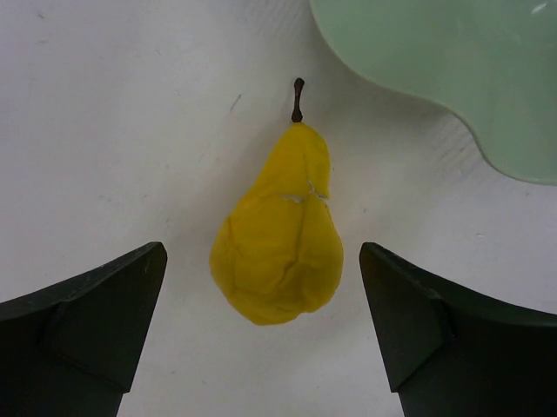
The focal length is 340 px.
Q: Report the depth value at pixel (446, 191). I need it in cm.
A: I'd say 17.2 cm.
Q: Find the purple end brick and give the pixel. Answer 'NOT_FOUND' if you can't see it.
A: NOT_FOUND
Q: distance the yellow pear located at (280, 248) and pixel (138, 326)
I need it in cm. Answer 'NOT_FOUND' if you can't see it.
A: About 6.0 cm.
